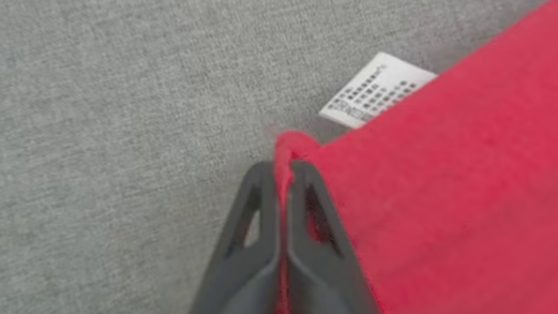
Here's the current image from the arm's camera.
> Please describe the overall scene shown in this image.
A dark gripper at the bottom of the view is positioned at the corner of a red piece of fabric, which appears pinched between its fingers. The fabric lies on a grey woven surface, and a white tag with dark markings protrudes from beneath its edge.
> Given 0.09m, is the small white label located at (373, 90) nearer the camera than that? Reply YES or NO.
NO
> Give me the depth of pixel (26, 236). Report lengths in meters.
0.16
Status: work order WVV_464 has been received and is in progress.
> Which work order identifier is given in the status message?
The work order identifier is WVV_464.
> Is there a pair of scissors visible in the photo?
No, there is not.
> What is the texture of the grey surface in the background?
A woven, fabric-like texture.
